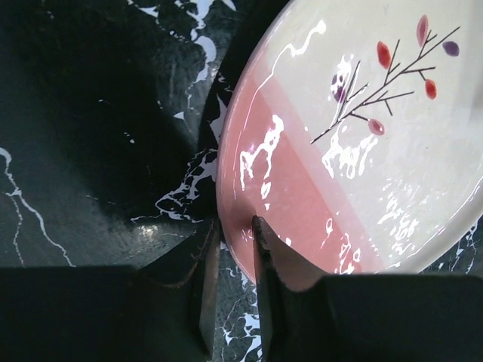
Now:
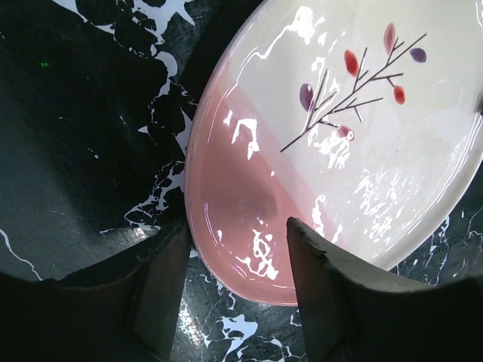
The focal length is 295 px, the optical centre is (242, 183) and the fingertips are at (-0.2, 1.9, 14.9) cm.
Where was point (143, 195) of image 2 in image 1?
[174, 183]
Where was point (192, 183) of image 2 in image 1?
[225, 172]
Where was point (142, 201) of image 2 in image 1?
[173, 189]
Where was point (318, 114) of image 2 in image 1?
[348, 106]
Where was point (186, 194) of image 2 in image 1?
[217, 183]
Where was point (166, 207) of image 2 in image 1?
[197, 196]
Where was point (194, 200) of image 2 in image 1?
[226, 191]
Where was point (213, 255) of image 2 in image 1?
[242, 248]
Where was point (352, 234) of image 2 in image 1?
[380, 232]
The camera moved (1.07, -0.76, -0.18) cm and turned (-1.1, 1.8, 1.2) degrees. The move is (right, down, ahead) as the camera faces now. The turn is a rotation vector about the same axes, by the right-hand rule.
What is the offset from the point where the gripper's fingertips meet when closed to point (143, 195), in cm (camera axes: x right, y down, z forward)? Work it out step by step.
Match in image 1: (174, 183)
Lens distortion: small
Without the rotation = (174, 183) rotated by (1.1, -1.8, -1.2) degrees = (164, 179)
Parallax in x = 164 - 143 = 21 px
Pixels from centre = 164 - 242 = -78 px
Depth = (focal length * move right - pixels from centre * move ahead) / parallax = (295 * 1.07 - (-78) * (-0.18)) / 21 = (315.65 - 14.04) / 21 = 301.61 / 21 = 14.4 cm
Right of the camera = (x - centre x) * depth / focal length = (143 - 242) * 14.4 / 295 = -4.8 cm
Down from the camera = (y - centre y) * depth / focal length = (195 - 183) * 14.4 / 295 = 0.6 cm
From the fingertips = (right, down, depth) - fingertips = (-4.8, 0.6, 14.4) - (-0.2, 1.9, 14.9) = (-4.6, -1.3, -0.5) cm
If I closed now, would that point be between the fingertips? maybe
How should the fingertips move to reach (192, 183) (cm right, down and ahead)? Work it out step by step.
Match in image 1: (225, 172)
Lens distortion: small
Without the rotation = (225, 172) rotated by (1.1, -1.8, -1.2) degrees = (215, 167)
Parallax in x = 215 - 192 = 23 px
Pixels from centre = 215 - 242 = -27 px
Depth = (focal length * move right - pixels from centre * move ahead) / parallax = (295 * 1.07 - (-27) * (-0.18)) / 23 = (315.65 - 4.86) / 23 = 310.79 / 23 = 13.5 cm
Right of the camera = (x - centre x) * depth / focal length = (192 - 242) * 13.5 / 295 = -2.3 cm
Down from the camera = (y - centre y) * depth / focal length = (183 - 183) * 13.5 / 295 = 0.0 cm
From the fingertips = (right, down, depth) - fingertips = (-2.3, 0.0, 13.5) - (-0.2, 1.9, 14.9) = (-2.1, -1.9, -1.4) cm
If I closed now, would that point be between the fingertips? no
